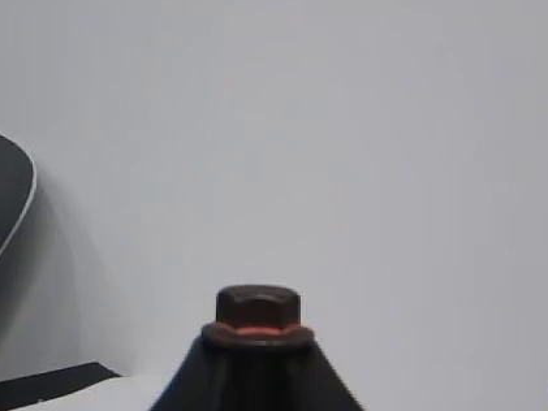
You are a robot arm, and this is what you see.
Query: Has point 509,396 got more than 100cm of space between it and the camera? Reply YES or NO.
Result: NO.
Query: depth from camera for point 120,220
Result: 84.1cm.
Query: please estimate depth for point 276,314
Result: 11.3cm.
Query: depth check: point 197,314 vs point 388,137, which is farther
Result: Point 197,314.
